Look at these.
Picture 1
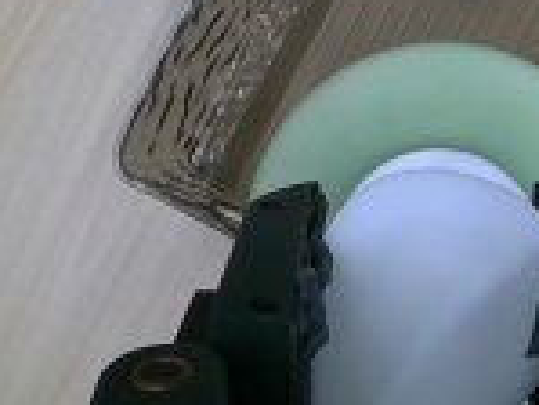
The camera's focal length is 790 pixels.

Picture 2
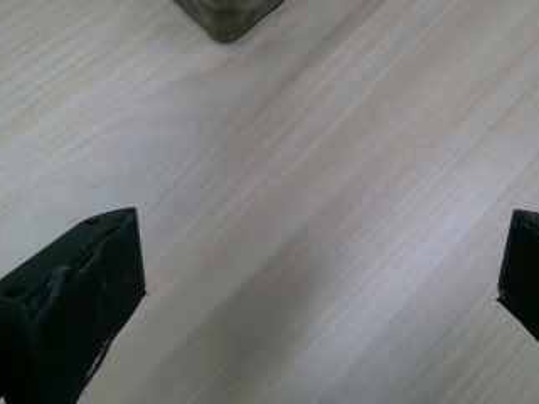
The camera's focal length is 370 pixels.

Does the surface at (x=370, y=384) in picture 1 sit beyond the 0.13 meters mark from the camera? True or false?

false

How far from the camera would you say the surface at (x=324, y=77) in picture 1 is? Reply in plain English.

I'd estimate 0.343 meters.

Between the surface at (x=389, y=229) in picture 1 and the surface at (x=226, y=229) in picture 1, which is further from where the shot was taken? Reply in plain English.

The surface at (x=226, y=229) in picture 1 is further away.

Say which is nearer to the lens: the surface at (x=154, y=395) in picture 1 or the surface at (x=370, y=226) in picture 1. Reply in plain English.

The surface at (x=154, y=395) in picture 1 is in front.

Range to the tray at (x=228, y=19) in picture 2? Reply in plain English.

That's 0.167 meters.

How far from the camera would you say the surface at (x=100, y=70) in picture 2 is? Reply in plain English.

Looks like 0.173 meters.

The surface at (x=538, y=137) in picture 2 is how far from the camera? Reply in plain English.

I'd estimate 0.185 meters.

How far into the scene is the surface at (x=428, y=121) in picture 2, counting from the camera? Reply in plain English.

Maybe 0.181 meters.

